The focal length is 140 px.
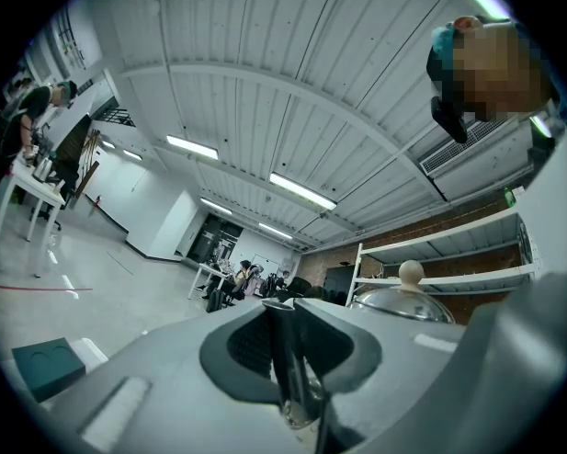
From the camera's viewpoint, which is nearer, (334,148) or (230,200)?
(334,148)

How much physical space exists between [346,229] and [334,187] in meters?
1.132

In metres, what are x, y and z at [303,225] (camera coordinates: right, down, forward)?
(0.608, -0.042, 4.134)

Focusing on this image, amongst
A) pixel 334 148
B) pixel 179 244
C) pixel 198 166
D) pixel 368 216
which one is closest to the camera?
pixel 334 148

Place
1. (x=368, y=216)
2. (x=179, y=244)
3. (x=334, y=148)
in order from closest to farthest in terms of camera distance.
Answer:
(x=334, y=148) → (x=368, y=216) → (x=179, y=244)

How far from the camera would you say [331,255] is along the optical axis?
3.762m

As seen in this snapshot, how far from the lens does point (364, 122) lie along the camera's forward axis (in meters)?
1.033

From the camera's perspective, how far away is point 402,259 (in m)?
1.499

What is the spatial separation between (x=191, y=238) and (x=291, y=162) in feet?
13.434

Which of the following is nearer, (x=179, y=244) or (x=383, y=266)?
(x=383, y=266)

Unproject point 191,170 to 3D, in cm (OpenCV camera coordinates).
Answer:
(-256.1, -158.5, 333.7)

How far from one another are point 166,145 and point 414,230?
17.020 ft

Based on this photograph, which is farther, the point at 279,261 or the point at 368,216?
the point at 279,261

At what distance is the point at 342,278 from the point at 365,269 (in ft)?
1.520

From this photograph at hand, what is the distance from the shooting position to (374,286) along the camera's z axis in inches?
63.54

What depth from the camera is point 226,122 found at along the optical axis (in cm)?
177.3

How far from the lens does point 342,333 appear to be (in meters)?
0.072

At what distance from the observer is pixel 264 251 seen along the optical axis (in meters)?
4.474

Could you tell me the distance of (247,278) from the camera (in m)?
2.715

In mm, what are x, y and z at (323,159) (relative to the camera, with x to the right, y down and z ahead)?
(570, -985, 1864)

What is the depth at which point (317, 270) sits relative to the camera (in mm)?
4079

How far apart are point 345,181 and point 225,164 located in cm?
237.9

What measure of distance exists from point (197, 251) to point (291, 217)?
3281 millimetres
